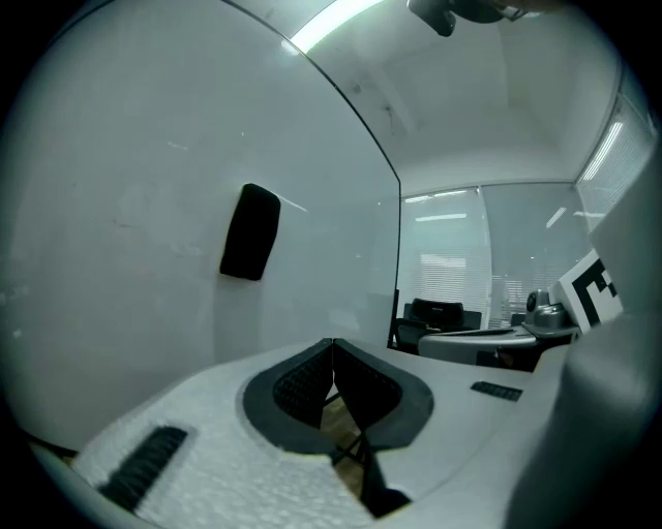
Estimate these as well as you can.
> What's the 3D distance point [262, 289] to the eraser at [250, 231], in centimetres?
8.0
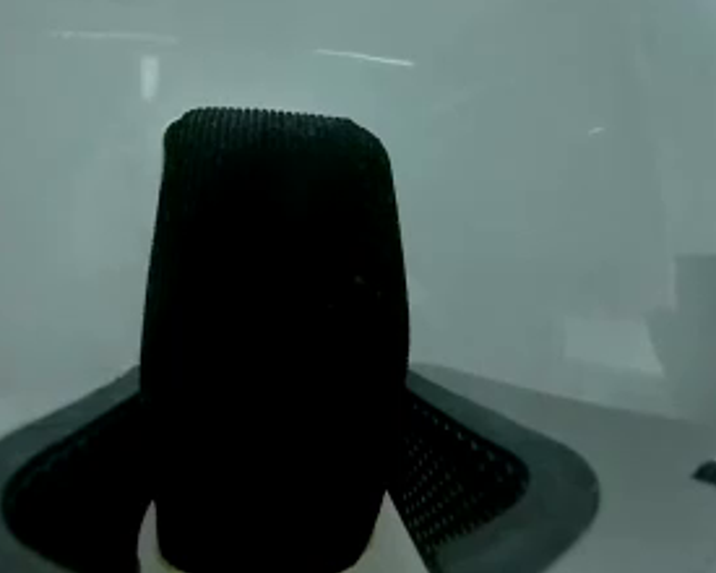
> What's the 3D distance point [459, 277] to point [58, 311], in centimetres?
11.5
